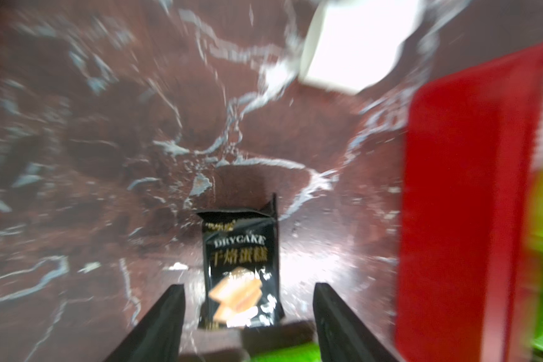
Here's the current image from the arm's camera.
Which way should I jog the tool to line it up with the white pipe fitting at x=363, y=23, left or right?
right

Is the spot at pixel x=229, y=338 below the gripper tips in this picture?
yes

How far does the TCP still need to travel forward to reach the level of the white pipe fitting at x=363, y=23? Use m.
0.048 metres

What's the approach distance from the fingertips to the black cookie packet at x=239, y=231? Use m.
0.024 metres

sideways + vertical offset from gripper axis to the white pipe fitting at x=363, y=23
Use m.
right by 0.050 metres, then up by 0.101 metres

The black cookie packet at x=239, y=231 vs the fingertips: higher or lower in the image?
higher

